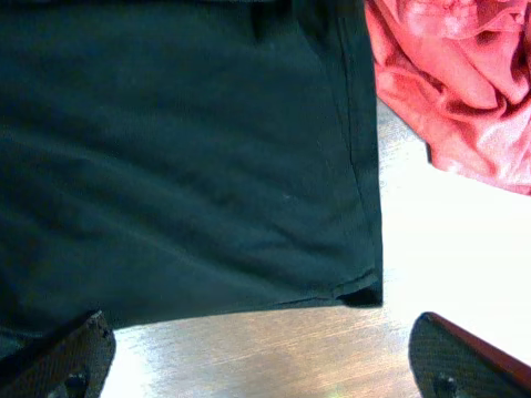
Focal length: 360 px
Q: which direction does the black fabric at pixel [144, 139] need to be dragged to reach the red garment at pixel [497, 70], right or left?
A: right
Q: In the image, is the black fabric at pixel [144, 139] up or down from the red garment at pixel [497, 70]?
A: down
